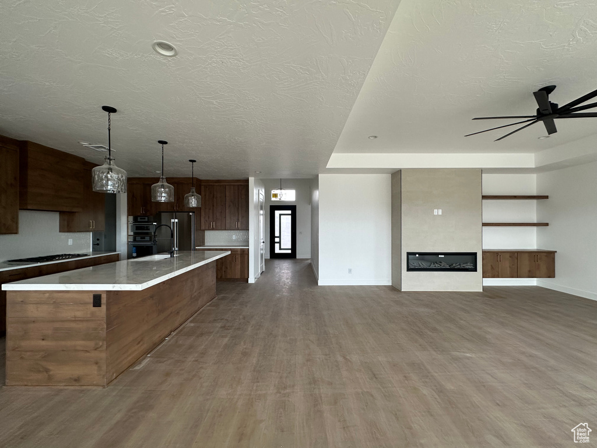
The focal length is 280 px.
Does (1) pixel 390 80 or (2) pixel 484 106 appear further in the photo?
(2) pixel 484 106

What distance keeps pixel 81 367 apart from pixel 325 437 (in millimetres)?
1979

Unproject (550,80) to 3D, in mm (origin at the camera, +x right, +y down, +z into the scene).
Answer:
(2303, -1312, 2582)

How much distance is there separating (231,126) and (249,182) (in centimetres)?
352

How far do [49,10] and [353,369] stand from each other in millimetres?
3166

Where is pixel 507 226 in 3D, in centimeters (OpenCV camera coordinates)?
(443, 4, 599)

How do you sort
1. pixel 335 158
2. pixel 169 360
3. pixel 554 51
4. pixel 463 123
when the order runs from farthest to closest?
pixel 335 158 → pixel 463 123 → pixel 169 360 → pixel 554 51

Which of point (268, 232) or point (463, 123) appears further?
point (268, 232)

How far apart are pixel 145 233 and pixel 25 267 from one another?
2.87 meters

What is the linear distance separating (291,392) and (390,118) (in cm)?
317

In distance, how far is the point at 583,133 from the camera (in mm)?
4188

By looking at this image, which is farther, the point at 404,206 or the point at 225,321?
the point at 404,206

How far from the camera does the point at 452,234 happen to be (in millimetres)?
5543

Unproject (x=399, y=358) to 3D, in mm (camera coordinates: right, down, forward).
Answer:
(989, 1314, 2766)

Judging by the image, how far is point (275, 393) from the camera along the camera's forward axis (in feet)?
7.18

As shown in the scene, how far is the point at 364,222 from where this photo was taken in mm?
6176

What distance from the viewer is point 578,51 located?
2.15m

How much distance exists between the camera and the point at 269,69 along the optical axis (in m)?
1.96

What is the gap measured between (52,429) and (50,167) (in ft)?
12.5

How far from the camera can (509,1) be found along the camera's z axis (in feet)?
5.49

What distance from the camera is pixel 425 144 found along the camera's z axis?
4.79m

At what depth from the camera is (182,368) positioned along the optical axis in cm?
257

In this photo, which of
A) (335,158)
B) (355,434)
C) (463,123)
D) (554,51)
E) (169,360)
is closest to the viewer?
(355,434)
